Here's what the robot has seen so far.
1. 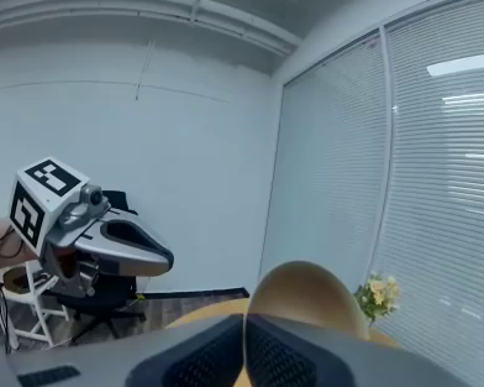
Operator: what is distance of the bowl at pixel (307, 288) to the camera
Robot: 0.13 m
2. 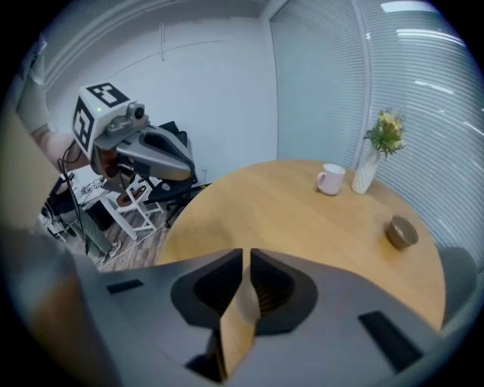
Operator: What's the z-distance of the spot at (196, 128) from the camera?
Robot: 1.32 m
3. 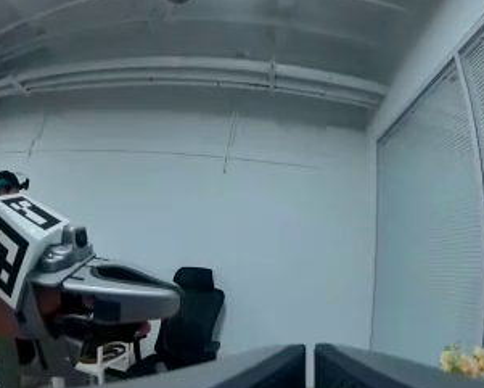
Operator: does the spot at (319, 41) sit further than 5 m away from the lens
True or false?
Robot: false
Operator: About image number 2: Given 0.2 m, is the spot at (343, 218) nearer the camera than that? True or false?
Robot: false
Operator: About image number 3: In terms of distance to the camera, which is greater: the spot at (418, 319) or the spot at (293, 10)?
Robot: the spot at (293, 10)
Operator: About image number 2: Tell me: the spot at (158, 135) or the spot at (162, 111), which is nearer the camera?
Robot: the spot at (158, 135)
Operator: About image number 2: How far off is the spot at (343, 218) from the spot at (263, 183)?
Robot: 0.32 m
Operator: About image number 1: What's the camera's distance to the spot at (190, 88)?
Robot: 1.73 m
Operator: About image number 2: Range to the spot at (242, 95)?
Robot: 1.18 m
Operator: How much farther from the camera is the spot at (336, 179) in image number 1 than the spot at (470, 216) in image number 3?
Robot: 0.36 m
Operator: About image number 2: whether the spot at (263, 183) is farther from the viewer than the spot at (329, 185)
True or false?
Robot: true
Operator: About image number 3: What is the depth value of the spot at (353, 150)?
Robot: 2.18 m
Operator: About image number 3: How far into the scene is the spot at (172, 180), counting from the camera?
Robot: 2.33 m
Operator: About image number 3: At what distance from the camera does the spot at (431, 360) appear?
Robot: 0.78 m
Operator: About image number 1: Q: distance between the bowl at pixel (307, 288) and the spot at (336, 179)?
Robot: 1.13 m
